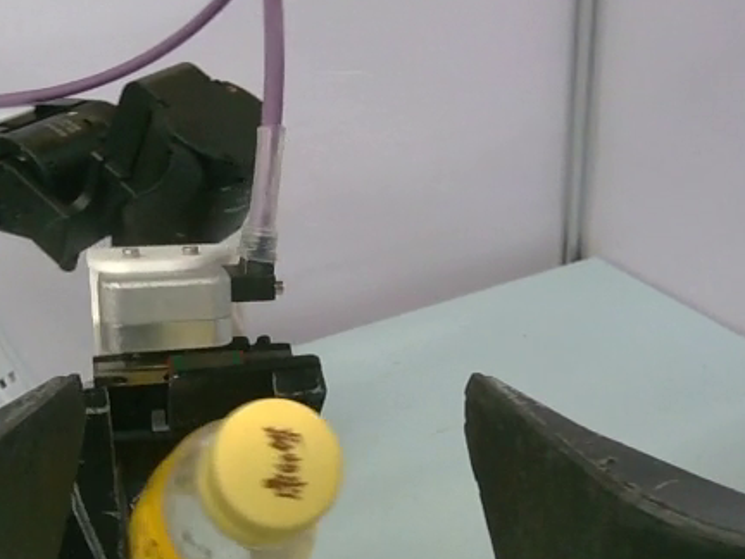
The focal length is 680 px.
Prompt: Robot gripper question: is the bottle more than 60 millimetres from the fingertips in a straight line? (yes/no)
Response: No.

Prompt: Estimate from the photo: is the yellow cap at (273, 464) within 30 millimetres of the gripper's fingertips in a straight line? (yes/no)
Response: Yes.

